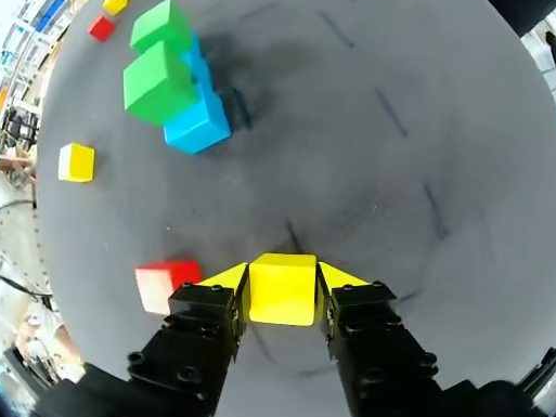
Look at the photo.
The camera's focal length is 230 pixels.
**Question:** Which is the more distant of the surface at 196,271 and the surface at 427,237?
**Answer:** The surface at 196,271

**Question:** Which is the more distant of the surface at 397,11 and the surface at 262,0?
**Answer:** The surface at 262,0

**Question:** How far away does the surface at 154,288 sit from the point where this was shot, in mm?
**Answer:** 115 mm

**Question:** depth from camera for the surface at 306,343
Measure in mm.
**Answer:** 128 mm

